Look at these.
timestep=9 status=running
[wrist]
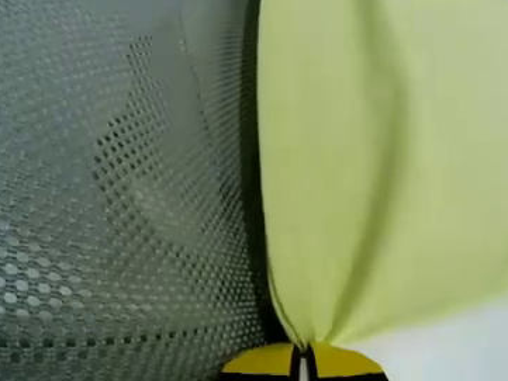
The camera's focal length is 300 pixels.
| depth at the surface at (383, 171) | 0.133 m |
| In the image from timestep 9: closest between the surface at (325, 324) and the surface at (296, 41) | The surface at (325, 324) |
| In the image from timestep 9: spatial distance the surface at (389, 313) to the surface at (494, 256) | 0.069 m |
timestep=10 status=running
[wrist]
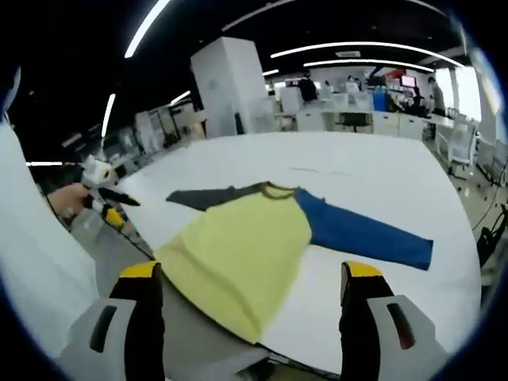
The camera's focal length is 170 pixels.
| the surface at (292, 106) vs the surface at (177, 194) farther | The surface at (292, 106) |
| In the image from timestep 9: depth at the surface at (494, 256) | 0.114 m |
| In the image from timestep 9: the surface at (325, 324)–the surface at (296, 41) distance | 0.156 m |
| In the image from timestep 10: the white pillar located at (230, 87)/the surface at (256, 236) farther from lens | The white pillar located at (230, 87) |
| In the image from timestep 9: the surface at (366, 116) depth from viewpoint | 0.145 m |
